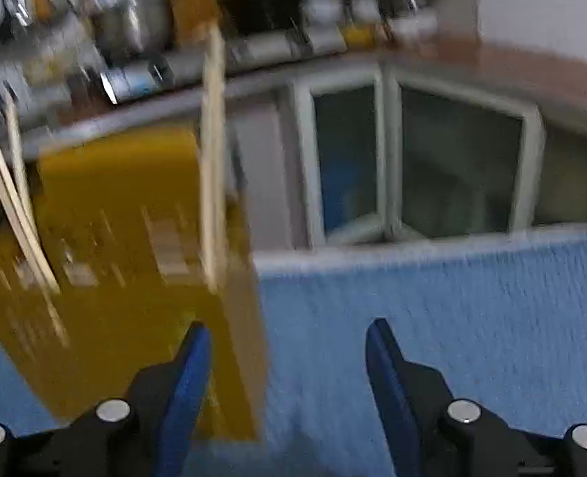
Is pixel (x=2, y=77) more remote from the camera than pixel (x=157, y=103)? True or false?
true
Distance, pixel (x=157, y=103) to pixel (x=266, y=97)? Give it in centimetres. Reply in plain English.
Straight-line distance, pixel (x=157, y=103) to pixel (x=266, y=97): 33.6 cm.
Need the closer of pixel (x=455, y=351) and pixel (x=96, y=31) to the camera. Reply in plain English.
Looking at pixel (x=455, y=351) and pixel (x=96, y=31), what sits nearer the lens is pixel (x=455, y=351).
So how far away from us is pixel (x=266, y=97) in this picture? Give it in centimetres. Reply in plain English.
The distance from the camera to pixel (x=266, y=97) is 115.4 cm.
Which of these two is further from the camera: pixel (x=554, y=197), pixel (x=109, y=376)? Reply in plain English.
Of pixel (x=554, y=197) and pixel (x=109, y=376), the one farther from the camera is pixel (x=554, y=197).
